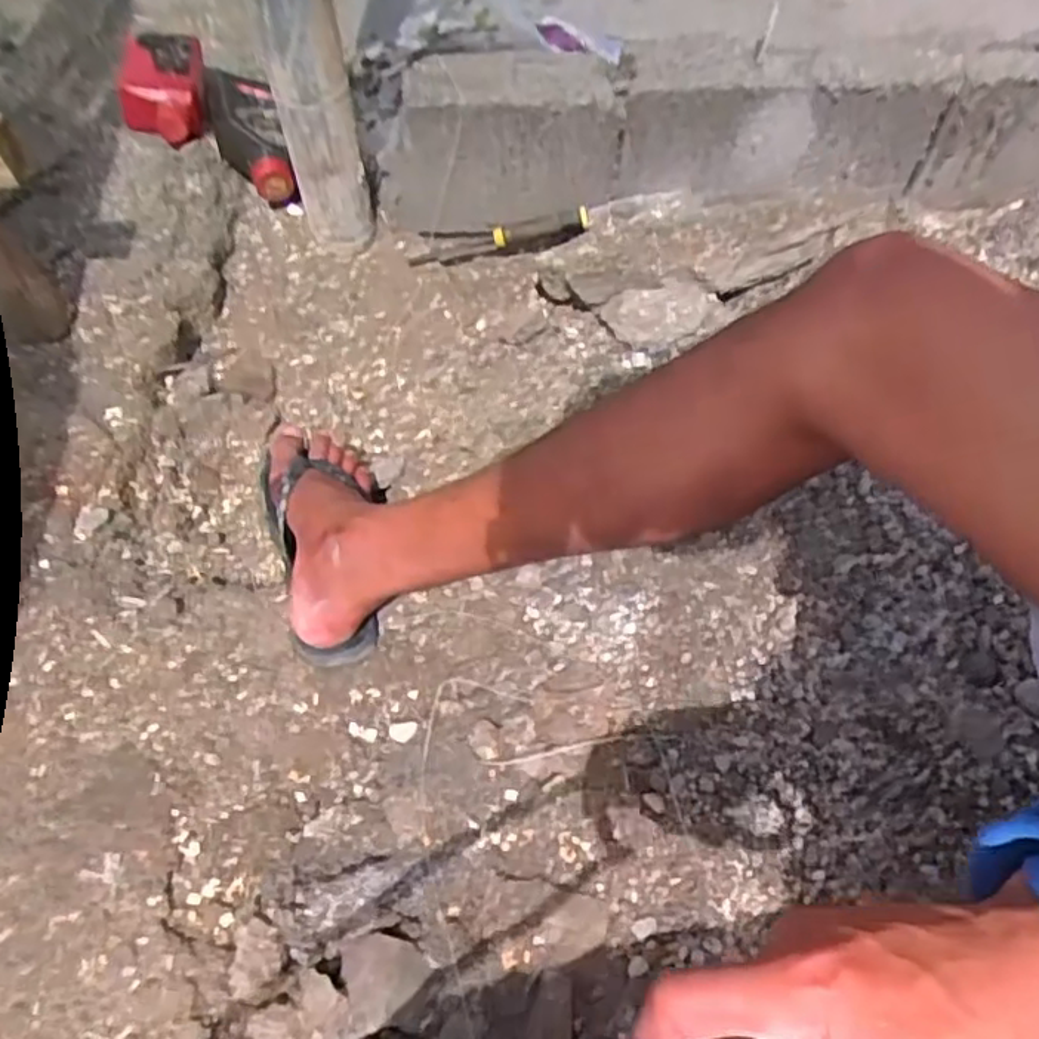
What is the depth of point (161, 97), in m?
1.143
